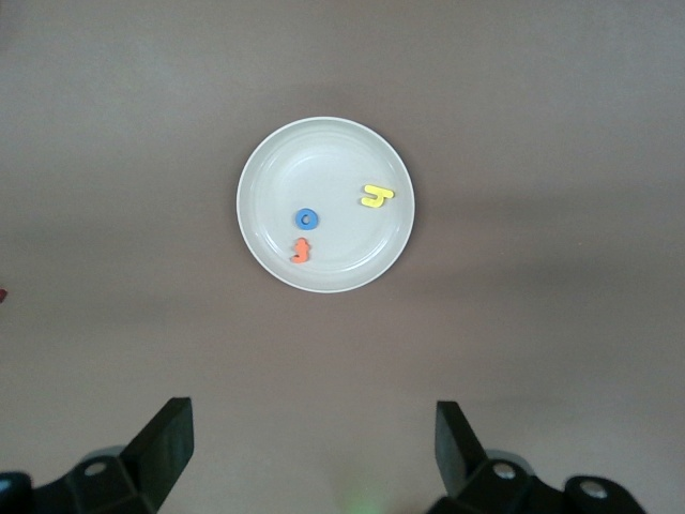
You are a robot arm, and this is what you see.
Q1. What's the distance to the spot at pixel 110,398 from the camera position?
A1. 576 mm, roughly.

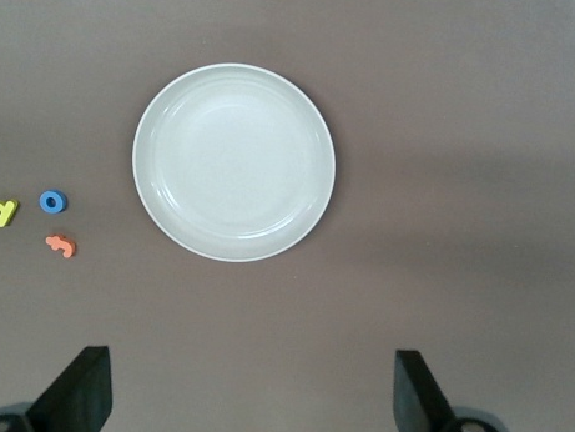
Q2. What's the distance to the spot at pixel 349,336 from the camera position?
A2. 551 mm, roughly.

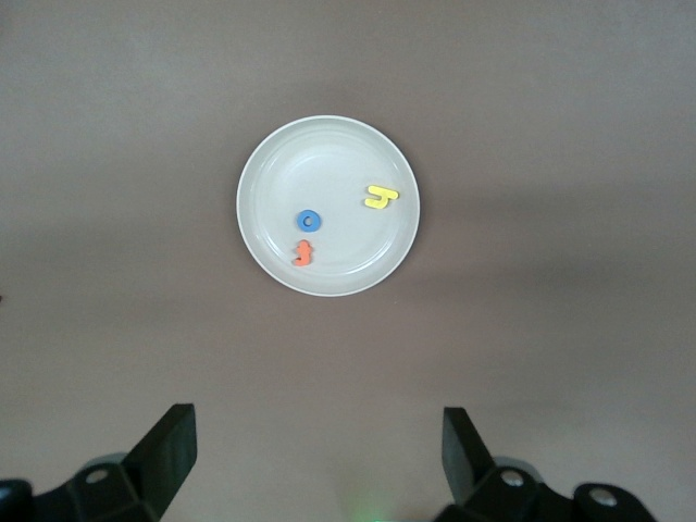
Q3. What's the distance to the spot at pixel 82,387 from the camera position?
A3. 563 mm, roughly.

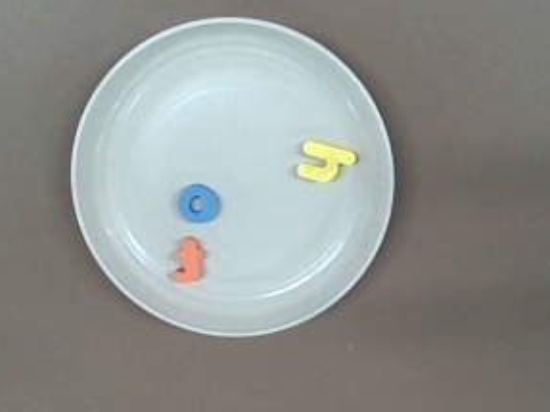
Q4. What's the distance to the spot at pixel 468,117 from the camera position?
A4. 471 mm, roughly.

